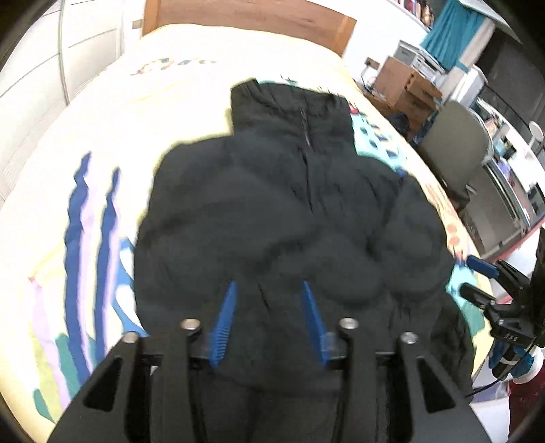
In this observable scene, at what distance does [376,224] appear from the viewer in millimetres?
344

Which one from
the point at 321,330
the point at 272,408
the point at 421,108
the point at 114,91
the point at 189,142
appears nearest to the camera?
the point at 321,330

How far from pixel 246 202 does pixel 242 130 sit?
232mm

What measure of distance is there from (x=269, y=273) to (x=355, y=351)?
126mm

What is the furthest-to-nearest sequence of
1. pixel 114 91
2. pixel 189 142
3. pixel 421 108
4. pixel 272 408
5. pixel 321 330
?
pixel 421 108, pixel 114 91, pixel 189 142, pixel 272 408, pixel 321 330

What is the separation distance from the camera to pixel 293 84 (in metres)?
0.693

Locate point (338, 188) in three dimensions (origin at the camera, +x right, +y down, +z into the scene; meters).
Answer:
(0.125, -0.074, 0.361)

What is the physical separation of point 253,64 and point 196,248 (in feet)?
3.177

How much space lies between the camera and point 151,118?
0.399 m

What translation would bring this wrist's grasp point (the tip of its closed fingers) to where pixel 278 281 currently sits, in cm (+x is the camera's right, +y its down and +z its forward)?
(0.8, 1.0, 4.9)

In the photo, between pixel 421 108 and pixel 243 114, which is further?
pixel 421 108

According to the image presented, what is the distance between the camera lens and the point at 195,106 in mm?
453

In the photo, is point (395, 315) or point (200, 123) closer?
point (395, 315)

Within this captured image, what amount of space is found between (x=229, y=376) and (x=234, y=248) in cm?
13.3

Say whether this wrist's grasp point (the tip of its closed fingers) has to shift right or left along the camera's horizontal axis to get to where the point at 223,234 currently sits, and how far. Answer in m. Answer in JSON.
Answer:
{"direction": "left", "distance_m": 0.042}

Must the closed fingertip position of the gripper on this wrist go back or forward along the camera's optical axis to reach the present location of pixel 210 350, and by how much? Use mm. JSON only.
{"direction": "back", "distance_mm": 67}

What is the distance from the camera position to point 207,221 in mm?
195

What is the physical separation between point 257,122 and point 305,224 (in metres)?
0.272

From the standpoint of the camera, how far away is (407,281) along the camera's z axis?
0.228 meters

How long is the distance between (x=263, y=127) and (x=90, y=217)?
14.02 inches

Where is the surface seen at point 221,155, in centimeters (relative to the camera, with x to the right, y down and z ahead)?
(-5.9, -9.1, 24.4)

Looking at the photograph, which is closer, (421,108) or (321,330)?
(321,330)

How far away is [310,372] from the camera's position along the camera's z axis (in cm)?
17.8

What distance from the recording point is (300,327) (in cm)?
17.2

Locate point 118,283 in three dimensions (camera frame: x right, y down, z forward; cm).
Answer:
(-20.0, 7.2, 22.0)

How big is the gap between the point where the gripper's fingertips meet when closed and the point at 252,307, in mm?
56

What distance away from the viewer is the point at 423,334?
0.701 ft
